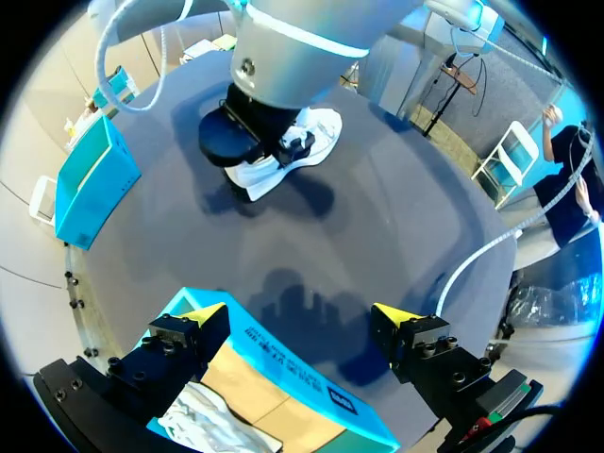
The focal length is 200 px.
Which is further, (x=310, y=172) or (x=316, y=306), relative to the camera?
(x=310, y=172)

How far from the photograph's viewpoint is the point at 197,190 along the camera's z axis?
0.390 meters

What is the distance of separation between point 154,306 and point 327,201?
0.421 metres

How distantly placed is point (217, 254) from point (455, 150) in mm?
2299

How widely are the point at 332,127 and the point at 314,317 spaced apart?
384 millimetres

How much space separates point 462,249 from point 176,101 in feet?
3.295

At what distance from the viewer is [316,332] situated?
31.0 cm

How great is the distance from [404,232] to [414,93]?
739 millimetres

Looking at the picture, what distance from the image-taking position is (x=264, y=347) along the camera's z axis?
0.227 meters

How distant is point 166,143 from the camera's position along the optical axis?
439mm

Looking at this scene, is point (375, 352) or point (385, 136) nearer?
point (375, 352)

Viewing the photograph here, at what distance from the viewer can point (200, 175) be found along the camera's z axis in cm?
40.3

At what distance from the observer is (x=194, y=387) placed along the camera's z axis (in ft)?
0.823

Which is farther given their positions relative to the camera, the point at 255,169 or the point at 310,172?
the point at 310,172

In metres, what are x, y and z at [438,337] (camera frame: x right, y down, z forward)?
(0.058, 0.045, 0.060)

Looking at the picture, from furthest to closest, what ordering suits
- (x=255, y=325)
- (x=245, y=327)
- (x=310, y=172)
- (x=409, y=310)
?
(x=310, y=172)
(x=409, y=310)
(x=255, y=325)
(x=245, y=327)

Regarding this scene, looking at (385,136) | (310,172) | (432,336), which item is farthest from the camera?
(385,136)

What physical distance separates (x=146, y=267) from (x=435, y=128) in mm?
2490

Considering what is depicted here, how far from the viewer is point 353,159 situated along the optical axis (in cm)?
42.1

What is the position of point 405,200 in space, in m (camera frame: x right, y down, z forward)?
(0.231, -0.067, 0.393)

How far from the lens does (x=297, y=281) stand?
1.107ft

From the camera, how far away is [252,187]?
0.359 metres

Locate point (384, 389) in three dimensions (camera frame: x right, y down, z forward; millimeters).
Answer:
(163, 306, 269)
